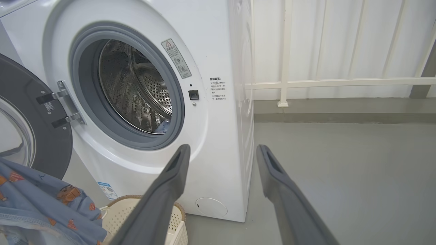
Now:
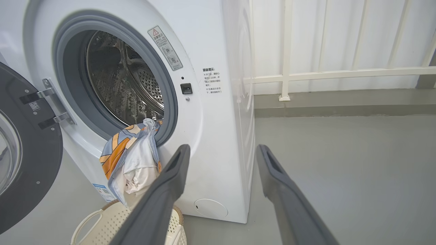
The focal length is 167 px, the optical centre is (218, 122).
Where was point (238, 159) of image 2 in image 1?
[239, 160]
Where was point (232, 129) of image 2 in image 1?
[234, 133]
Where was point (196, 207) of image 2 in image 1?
[197, 205]
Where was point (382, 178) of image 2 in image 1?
[374, 182]
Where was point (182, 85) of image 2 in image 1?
[189, 91]
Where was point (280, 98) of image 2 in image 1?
[278, 104]
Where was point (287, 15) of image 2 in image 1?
[287, 25]
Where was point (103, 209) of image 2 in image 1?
[108, 205]
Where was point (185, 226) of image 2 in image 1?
[187, 223]
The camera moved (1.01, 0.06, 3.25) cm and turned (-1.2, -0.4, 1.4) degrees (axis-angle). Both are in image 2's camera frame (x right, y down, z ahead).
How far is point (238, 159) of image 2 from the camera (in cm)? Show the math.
In image 1: (239, 160)
Lens distortion: small
Without the rotation = (239, 160) rotated by (1.2, 0.4, -1.4) degrees = (241, 156)
Shift in x = 241 − 238 = 3 px, too small to triangulate
Estimated depth ≈ 36.7 cm
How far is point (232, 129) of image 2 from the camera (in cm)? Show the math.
In image 1: (234, 133)
Lens distortion: small
Without the rotation = (234, 133) rotated by (1.2, 0.4, -1.4) degrees = (235, 129)
Shift in x = 235 − 232 = 3 px, too small to triangulate
Estimated depth ≈ 33.0 cm
